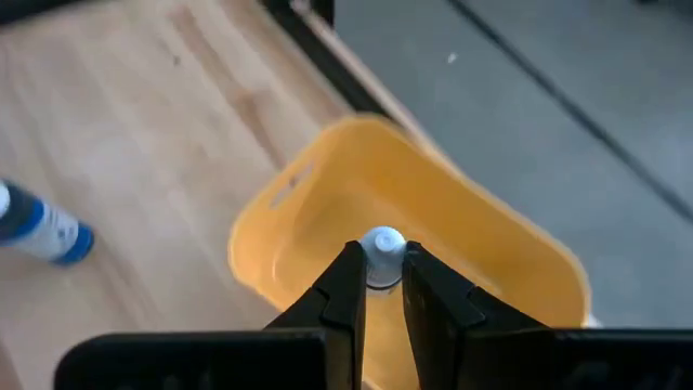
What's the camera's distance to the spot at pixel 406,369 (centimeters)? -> 25.8 cm
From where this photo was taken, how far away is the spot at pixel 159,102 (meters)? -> 0.328 m
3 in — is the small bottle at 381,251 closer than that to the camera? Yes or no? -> no
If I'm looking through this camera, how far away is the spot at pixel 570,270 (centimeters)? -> 23.0 cm
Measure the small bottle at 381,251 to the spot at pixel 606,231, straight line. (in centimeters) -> 153.3 cm
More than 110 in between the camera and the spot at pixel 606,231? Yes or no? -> no
